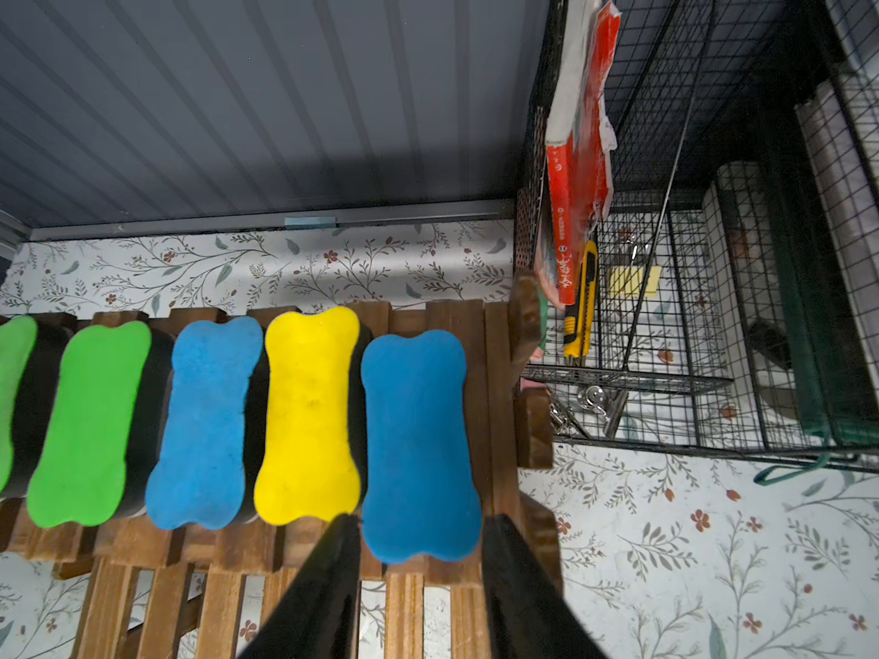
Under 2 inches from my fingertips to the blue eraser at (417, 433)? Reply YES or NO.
YES
